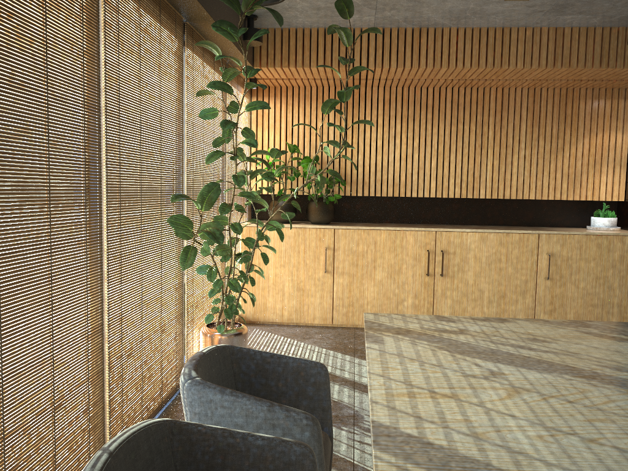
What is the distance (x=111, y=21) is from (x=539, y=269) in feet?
17.8

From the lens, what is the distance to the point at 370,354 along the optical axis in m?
2.60

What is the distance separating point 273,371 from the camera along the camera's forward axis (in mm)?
2754

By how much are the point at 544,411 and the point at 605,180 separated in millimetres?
5968

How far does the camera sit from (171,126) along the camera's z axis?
4184mm

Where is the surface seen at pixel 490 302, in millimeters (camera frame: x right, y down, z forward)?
(2159, 819, 6637)

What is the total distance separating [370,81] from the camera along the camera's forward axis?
6727 millimetres

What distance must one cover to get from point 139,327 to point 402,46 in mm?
4135

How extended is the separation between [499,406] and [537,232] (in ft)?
16.3

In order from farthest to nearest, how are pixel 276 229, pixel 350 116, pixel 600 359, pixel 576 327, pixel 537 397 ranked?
pixel 350 116 > pixel 276 229 > pixel 576 327 > pixel 600 359 > pixel 537 397

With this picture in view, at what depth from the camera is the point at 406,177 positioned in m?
7.18

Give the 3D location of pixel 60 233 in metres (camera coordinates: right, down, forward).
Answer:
(-1.23, -0.01, 2.64)

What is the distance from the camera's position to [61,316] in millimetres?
2674

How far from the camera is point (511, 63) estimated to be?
5.88 m

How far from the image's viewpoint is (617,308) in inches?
257

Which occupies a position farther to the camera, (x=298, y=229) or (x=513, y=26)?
(x=298, y=229)

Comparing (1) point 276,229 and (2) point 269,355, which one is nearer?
(2) point 269,355

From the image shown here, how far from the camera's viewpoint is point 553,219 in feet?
23.9

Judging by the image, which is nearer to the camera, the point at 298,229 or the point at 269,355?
the point at 269,355

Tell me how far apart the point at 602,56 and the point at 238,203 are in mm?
4372

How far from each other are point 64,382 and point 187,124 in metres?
2.50

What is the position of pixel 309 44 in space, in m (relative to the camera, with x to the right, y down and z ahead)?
(-0.05, -2.12, 6.03)

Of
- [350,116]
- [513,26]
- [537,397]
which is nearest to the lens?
[537,397]
